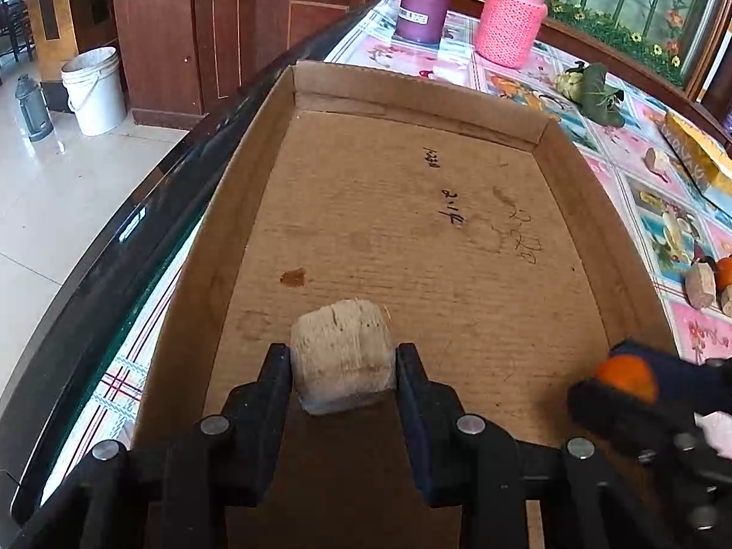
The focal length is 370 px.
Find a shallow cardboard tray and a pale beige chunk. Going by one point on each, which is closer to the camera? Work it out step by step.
Shallow cardboard tray: pixel (453, 208), depth ≈ 20.7 cm
Pale beige chunk: pixel (343, 352), depth ≈ 10.7 cm
Depths: 10.7 < 20.7
Answer: pale beige chunk
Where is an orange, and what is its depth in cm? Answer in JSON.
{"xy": [628, 374], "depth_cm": 10.3}
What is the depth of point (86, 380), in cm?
12.2
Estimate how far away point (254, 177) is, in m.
0.182
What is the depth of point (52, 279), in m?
0.963
